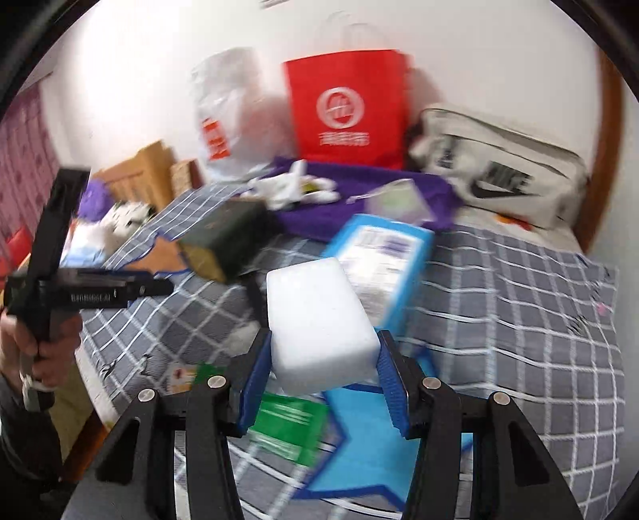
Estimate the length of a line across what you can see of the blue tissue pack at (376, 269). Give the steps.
Physical size ≈ 9.3 cm
Edge pixels: (324, 251), (418, 284)
Size in pixels = √((418 - 324)² + (284 - 251)²) = 100 px
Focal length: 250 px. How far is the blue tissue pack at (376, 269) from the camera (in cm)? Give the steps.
Depth = focal length × physical size / size in pixels = 250 × 9.3 / 100 = 23.2 cm
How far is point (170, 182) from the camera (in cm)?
86.4
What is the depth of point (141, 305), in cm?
28.2
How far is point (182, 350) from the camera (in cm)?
22.9
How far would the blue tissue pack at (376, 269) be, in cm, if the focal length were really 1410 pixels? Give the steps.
Depth = focal length × physical size / size in pixels = 1410 × 9.3 / 100 = 131.1 cm
